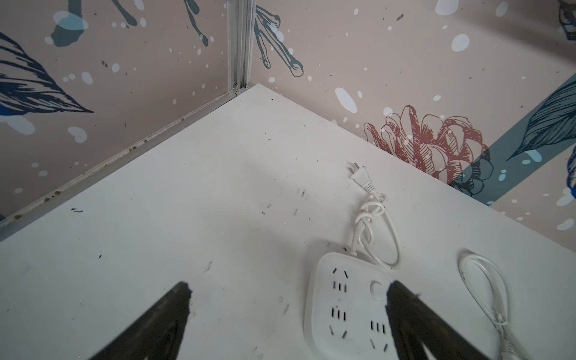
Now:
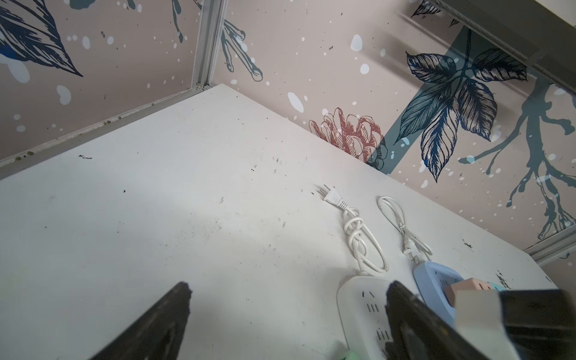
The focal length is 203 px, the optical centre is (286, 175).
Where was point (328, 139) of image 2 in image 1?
[390, 149]
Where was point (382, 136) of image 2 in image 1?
[484, 146]
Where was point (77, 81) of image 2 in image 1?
[89, 118]
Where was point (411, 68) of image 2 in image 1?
[567, 30]
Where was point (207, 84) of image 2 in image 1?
[243, 85]
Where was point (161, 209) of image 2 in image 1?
[131, 283]
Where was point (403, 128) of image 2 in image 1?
[532, 135]
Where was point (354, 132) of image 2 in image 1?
[433, 140]
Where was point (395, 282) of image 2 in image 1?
on the gripper
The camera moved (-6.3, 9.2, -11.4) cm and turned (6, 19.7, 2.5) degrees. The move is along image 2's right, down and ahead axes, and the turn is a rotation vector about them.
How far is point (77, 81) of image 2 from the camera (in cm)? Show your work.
Same point in image 1: (89, 118)
Lens distortion: small, but non-square pixels can throw off triangulation
Estimated depth ≈ 29.8 cm
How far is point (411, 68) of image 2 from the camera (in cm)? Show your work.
Same point in image 1: (567, 30)
Lens distortion: small, but non-square pixels can throw off triangulation
Estimated depth ≈ 51.4 cm
